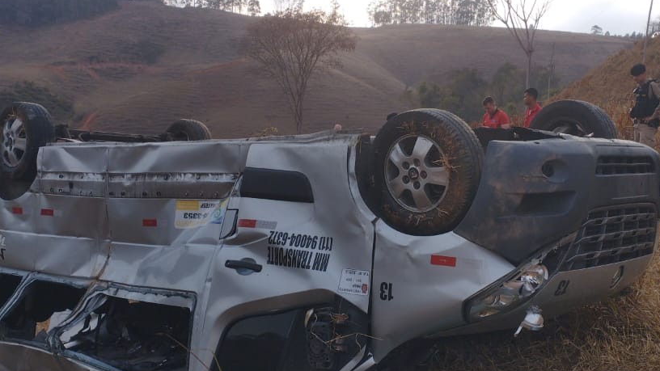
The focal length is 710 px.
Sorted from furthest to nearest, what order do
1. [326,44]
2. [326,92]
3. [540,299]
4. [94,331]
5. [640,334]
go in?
[326,92]
[326,44]
[94,331]
[640,334]
[540,299]

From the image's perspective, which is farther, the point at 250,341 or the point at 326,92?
the point at 326,92

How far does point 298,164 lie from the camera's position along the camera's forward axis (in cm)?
384

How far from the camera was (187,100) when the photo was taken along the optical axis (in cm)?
5602

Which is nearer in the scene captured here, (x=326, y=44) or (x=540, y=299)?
(x=540, y=299)

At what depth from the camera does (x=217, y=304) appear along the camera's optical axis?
3.88 meters

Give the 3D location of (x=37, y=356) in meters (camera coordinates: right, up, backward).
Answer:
(-1.91, -1.13, -4.80)

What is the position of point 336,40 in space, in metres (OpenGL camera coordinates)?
(0.40, 7.98, -38.95)

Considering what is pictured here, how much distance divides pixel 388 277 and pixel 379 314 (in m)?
0.19

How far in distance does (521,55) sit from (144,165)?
77.1 meters

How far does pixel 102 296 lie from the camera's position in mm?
4651

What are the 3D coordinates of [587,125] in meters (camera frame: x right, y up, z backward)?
(1.65, 0.38, -4.42)

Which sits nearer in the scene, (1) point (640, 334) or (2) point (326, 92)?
(1) point (640, 334)

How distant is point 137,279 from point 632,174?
2912 millimetres

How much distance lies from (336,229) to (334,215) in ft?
0.24

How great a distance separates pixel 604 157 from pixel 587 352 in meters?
1.12

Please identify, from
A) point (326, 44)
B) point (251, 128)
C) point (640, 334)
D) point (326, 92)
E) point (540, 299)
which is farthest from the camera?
point (326, 92)

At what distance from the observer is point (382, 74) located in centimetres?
7227

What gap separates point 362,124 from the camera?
4536 cm

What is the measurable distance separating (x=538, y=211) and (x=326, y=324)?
47.1 inches

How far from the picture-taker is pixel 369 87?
61.0 meters

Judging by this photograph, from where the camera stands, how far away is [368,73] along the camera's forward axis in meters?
69.9

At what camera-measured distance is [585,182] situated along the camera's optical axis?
3.26 m
